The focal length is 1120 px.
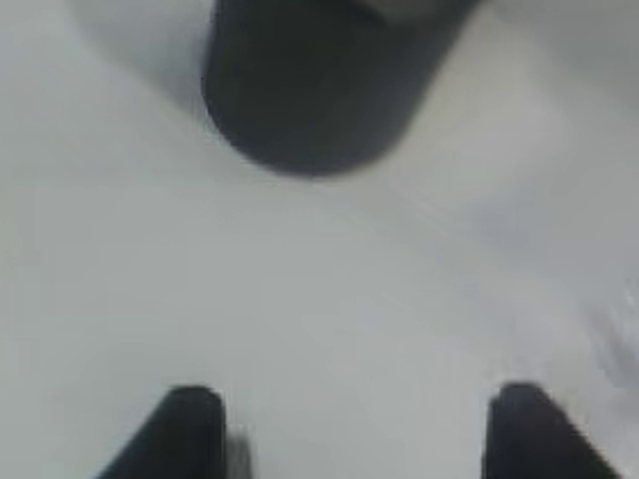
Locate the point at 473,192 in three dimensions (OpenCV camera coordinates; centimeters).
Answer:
(5.5, -1.7, 40.2)

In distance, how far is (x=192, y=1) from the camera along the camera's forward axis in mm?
412

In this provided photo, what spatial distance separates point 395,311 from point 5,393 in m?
0.127

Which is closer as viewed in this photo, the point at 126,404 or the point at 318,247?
the point at 126,404

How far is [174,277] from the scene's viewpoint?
369 millimetres

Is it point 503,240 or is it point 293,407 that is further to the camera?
point 503,240

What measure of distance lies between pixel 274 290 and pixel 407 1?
10.9 centimetres

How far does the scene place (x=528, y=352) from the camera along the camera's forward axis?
0.382 m

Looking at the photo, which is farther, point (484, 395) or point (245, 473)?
point (484, 395)

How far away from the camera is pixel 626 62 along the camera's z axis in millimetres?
438

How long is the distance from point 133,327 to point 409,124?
0.400 ft

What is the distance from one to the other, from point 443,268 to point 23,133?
150mm

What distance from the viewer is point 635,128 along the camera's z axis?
0.426 m

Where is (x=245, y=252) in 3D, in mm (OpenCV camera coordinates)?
(-25, 4, 377)

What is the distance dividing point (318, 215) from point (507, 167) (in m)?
0.075

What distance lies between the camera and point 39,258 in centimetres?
36.3

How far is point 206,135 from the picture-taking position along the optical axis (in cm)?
39.1

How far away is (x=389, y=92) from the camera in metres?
0.347

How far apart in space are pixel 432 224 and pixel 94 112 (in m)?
0.124

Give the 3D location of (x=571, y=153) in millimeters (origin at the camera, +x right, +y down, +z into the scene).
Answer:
(94, -32, 416)

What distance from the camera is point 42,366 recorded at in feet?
1.151
